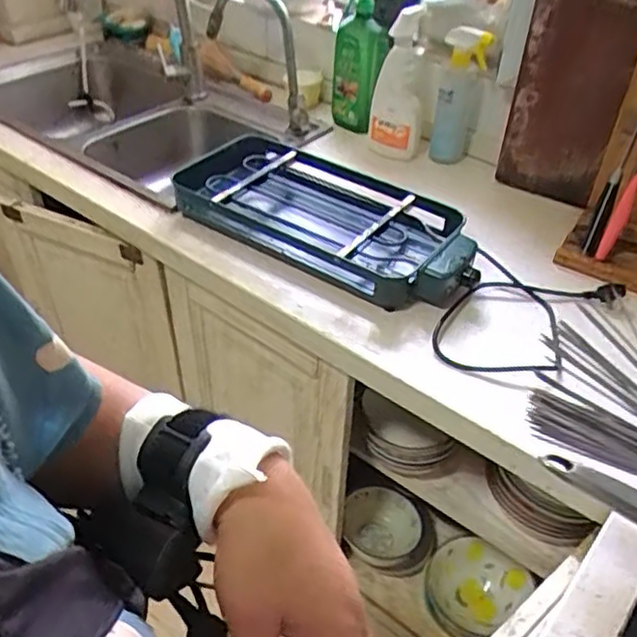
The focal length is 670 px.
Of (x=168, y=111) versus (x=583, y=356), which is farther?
(x=168, y=111)

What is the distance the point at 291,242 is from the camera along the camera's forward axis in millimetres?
990

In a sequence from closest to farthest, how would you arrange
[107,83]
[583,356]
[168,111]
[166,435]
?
[166,435]
[583,356]
[168,111]
[107,83]

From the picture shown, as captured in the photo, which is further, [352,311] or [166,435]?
[352,311]

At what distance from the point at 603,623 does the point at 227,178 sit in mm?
822

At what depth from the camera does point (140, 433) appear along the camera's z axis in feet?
1.236

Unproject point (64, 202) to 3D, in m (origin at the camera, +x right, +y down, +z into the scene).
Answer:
(-0.481, -0.220, 1.262)

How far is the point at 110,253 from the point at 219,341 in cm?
27.3

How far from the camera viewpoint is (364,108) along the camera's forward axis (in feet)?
4.338

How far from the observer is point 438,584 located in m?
1.302

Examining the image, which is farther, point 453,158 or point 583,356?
point 453,158

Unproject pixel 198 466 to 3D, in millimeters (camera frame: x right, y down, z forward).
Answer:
(-64, 78, 354)

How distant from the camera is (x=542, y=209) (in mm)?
1221

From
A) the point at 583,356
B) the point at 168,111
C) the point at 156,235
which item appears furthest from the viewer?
the point at 168,111

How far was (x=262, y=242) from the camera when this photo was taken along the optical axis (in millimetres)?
1040

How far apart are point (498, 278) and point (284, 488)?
2.383 feet

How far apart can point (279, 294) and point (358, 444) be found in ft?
1.116

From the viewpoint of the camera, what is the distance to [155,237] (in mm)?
1116

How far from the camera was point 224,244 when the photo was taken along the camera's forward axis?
1092 mm

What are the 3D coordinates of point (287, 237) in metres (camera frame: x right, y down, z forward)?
(-0.046, -0.119, 0.990)

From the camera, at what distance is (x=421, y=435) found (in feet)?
3.547

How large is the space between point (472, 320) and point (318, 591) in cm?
66.6

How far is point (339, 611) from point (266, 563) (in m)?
0.045
